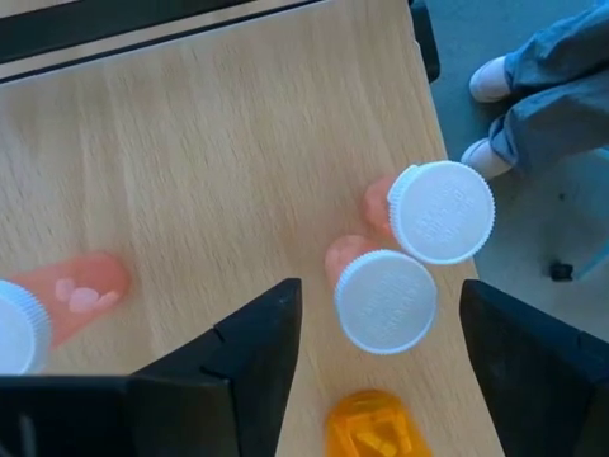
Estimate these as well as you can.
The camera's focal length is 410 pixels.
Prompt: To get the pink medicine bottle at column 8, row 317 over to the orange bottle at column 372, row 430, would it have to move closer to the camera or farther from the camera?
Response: farther

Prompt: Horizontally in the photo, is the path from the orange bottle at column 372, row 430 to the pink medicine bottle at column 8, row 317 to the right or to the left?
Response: left

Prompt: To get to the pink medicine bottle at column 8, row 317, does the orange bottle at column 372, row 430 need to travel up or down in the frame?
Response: up

